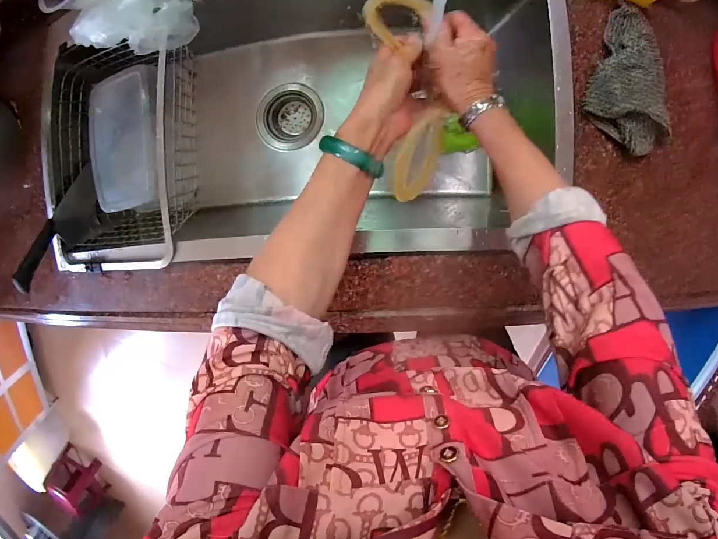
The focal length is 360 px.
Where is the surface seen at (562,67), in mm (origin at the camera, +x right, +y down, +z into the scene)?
(218, -225, 302)

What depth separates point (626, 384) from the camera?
0.538 feet

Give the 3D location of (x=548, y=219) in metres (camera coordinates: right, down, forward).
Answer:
(0.143, -0.039, 0.243)

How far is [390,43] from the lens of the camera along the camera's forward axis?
0.303 m

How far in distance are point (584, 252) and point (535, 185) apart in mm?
82

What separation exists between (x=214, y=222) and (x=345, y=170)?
0.490m

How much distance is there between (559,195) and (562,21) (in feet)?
0.786

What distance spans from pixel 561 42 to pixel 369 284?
1.171 ft

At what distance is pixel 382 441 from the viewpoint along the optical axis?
0.684 feet

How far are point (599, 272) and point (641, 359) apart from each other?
7.2cm

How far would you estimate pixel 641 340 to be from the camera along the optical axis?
6.83 inches

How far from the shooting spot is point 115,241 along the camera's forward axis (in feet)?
1.369

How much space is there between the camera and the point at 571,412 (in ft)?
0.604

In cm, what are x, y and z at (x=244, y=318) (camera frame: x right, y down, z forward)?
(-8.0, 3.4, 23.9)

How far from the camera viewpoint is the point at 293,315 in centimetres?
25.2

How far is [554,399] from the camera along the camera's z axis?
20.1 cm

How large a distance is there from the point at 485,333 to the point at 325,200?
1.200ft

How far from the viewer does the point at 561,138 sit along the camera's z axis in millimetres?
329
